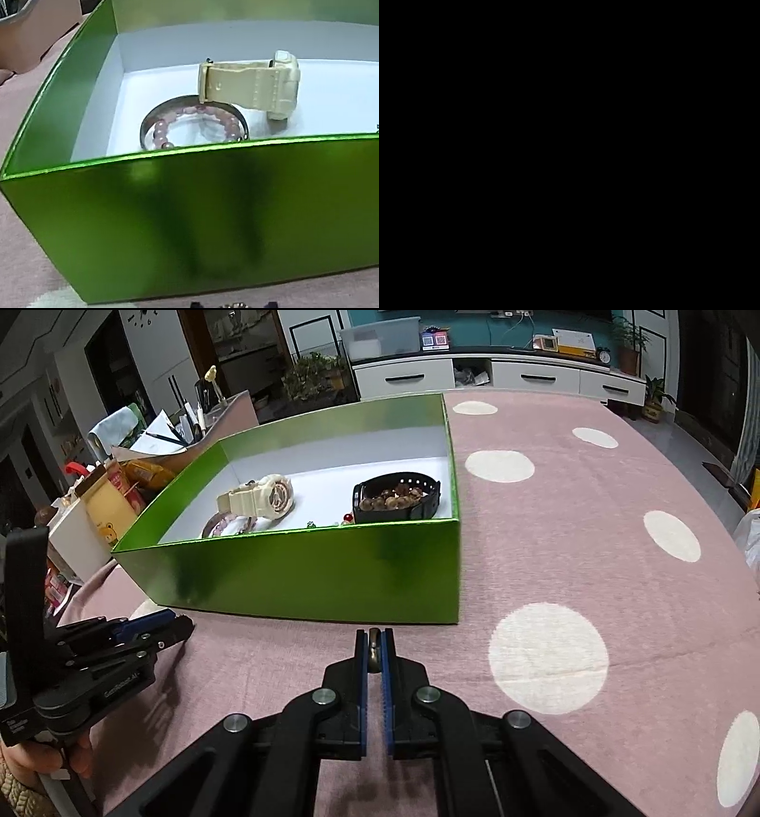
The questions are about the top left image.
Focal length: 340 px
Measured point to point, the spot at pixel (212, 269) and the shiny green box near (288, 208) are 3.8 centimetres apart.
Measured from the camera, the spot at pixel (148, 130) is 20.7 centimetres away.
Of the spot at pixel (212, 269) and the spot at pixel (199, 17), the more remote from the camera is the spot at pixel (199, 17).
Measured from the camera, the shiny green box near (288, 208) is 9.7 centimetres away.
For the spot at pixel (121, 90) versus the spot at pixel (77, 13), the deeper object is the spot at pixel (77, 13).
